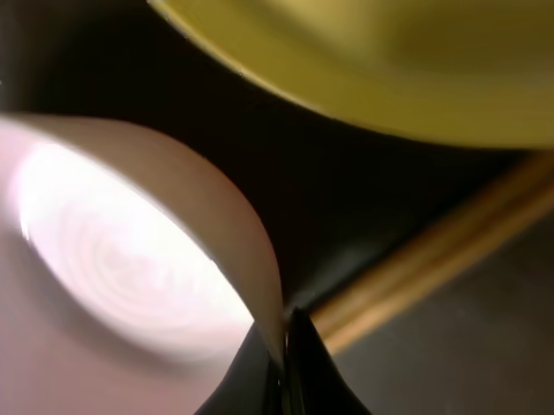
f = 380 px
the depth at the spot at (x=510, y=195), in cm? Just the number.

9.6

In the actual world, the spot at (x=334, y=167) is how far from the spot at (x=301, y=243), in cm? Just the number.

2.6

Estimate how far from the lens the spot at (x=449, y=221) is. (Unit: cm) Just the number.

10.2

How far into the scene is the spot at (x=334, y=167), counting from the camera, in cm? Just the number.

10.2

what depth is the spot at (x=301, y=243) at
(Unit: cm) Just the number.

11.4

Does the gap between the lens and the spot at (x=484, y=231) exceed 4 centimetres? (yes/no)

yes

